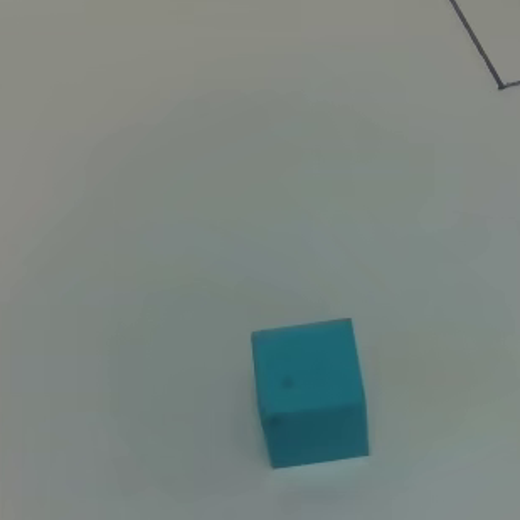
The true width of the blue block at (310, 389) is 1.5 inches.
The depth of the blue block at (310, 389) is 14.5 inches.
